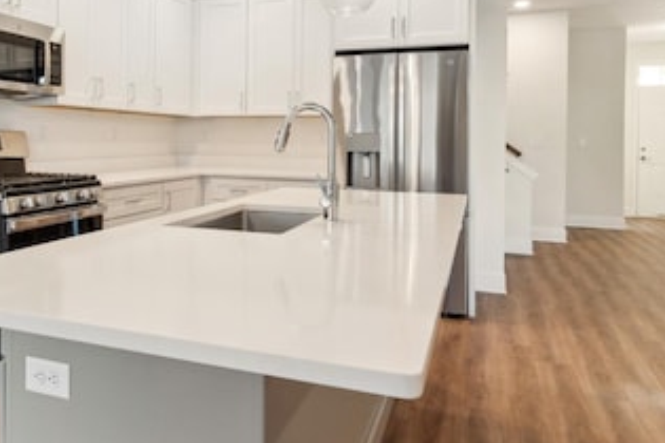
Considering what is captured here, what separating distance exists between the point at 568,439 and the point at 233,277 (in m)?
1.98

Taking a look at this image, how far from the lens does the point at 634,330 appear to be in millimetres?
4191

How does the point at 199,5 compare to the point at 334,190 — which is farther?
the point at 199,5

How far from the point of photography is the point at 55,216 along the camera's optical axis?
2.80 meters

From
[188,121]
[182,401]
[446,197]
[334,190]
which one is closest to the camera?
[182,401]

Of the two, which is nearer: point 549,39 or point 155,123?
point 155,123

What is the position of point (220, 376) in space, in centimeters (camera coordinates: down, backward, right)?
(28, -110, -21)

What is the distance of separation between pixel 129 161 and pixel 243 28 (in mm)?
1470

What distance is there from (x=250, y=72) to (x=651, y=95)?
24.6ft

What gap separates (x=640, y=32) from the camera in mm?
8841

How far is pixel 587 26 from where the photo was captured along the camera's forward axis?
26.6ft

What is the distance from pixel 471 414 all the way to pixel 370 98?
2.18 metres

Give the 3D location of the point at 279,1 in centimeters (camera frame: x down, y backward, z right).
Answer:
(-181, -457, -44)

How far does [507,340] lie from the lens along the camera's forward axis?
3.85 m

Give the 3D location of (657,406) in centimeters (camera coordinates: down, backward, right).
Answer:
(79, -306, 141)

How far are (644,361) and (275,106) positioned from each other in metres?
2.90

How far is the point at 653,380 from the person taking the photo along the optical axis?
3.38 metres

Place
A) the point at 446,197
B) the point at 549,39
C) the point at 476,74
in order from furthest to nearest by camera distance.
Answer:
the point at 549,39
the point at 476,74
the point at 446,197

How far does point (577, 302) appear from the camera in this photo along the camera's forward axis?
4.79 meters

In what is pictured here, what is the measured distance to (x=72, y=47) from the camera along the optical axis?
3.34 metres

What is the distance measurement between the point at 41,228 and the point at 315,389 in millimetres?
1921

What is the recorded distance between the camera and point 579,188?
8.63 m

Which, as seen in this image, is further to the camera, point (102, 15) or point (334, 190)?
point (102, 15)
